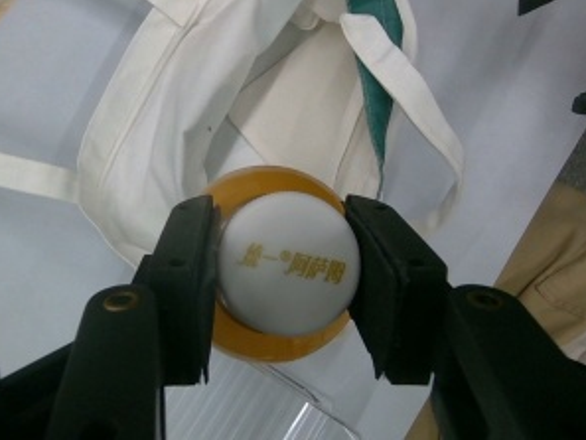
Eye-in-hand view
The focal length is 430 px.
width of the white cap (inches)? around 1.1 inches
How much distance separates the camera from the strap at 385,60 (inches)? around 11.3 inches
